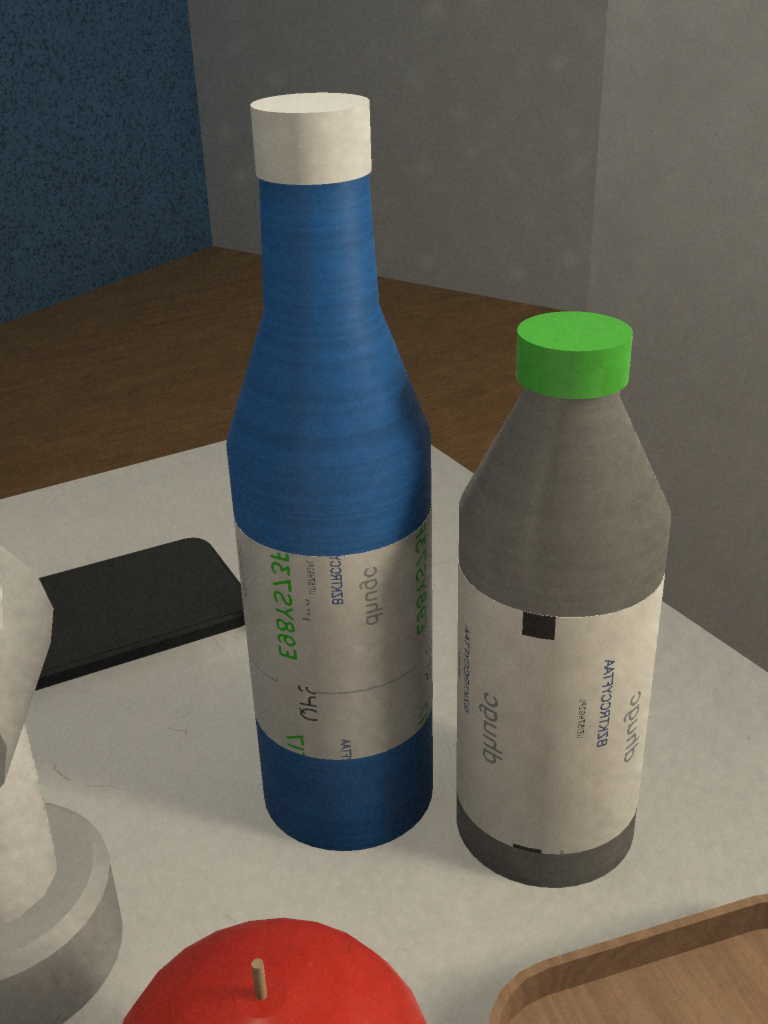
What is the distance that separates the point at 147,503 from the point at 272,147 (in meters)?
0.33

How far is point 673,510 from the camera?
2.427 ft

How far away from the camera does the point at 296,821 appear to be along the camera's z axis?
36.4 centimetres

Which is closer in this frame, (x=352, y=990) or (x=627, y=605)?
(x=352, y=990)

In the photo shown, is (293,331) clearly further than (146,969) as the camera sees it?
No

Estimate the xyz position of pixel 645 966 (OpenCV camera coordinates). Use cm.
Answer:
(7.6, 13.2, 31.9)

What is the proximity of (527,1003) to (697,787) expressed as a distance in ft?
0.37

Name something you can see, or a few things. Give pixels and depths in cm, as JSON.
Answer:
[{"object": "bottle", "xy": [331, 499], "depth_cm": 29.9}]

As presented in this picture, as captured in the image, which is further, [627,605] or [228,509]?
[228,509]

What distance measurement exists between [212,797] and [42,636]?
121 millimetres

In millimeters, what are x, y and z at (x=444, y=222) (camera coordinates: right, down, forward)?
(189, -903, 3426)

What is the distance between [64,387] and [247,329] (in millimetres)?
599

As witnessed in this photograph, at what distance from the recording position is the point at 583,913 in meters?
0.34

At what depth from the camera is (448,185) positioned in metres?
3.36

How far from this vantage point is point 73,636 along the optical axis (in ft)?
1.51

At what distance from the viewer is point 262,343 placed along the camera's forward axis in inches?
11.78

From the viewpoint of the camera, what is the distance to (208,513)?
1.858 feet

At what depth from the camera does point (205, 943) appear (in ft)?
0.84
